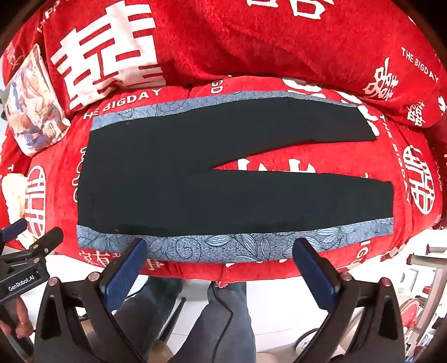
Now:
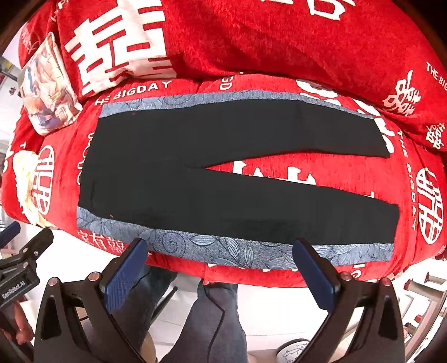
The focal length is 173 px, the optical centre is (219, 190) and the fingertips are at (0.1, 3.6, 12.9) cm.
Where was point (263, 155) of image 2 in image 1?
[264, 151]
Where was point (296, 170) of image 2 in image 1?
[297, 161]
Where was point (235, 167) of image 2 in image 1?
[240, 165]
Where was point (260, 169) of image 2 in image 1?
[263, 164]
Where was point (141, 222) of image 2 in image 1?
[151, 233]
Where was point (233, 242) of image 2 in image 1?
[248, 237]
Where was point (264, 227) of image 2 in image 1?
[272, 220]
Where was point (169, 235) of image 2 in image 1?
[183, 240]
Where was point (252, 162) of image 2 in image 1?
[255, 158]
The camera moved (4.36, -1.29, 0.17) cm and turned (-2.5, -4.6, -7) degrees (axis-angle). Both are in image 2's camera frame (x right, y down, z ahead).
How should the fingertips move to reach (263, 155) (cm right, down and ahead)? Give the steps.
Match in image 1: (264, 151)
Lens distortion: small
Without the rotation = (264, 151) rotated by (2.5, 4.6, 7) degrees = (285, 149)
Disparity in x = 285 − 263 = 22 px
Pixels from centre = 285 − 219 = 66 px
Depth = (focal length × move right − pixels from centre × move ahead) / disparity = (173 × 4.36 − 66 × 0.17) / 22 = (754.28 − 11.22) / 22 = 743.06 / 22 = 33.8 cm
Right of the camera ≈ 8.8 cm
Down from the camera ≈ -7.0 cm
From the fingertips = (right, down, depth) − fingertips = (8.8, -7.0, 33.8) − (0.1, 3.6, 12.9) = (8.7, -10.6, 20.9) cm
Is that point where the fingertips would close? no
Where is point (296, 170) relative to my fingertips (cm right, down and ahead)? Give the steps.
Match in image 1: (297, 161)
Lens distortion: small
Without the rotation = (297, 161) rotated by (2.5, 4.6, 7) degrees = (319, 163)
Disparity in x = 319 − 296 = 23 px
Pixels from centre = 319 − 219 = 100 px
Depth = (focal length × move right − pixels from centre × move ahead) / disparity = (173 × 4.36 − 100 × 0.17) / 23 = (754.28 − 17) / 23 = 737.28 / 23 = 32.1 cm
Right of the camera ≈ 15.5 cm
Down from the camera ≈ -3.9 cm
From the fingertips = (right, down, depth) − fingertips = (15.5, -3.9, 32.1) − (0.1, 3.6, 12.9) = (15.4, -7.5, 19.2) cm
Is that point where the fingertips would close? no
